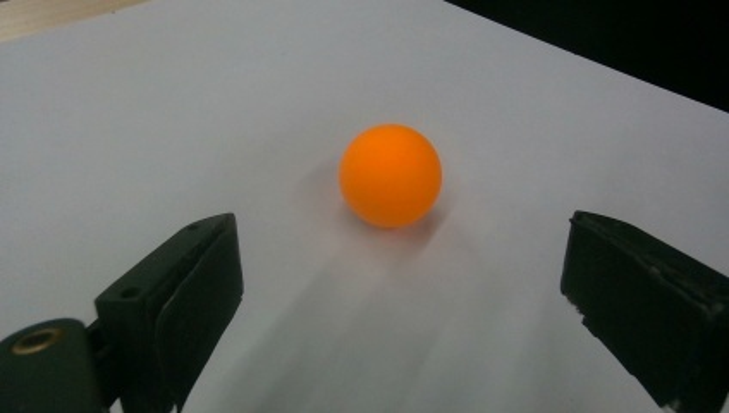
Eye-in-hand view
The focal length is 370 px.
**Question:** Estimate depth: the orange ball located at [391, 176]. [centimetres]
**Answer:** roughly 12.9 centimetres

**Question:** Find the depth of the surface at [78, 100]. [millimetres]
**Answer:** roughly 186 millimetres

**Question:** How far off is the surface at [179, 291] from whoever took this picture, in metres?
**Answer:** roughly 0.060 metres

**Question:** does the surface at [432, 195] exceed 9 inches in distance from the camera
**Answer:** no

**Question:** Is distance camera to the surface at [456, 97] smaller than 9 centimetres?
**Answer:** no

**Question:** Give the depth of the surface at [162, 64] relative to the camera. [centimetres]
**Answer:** roughly 21.2 centimetres

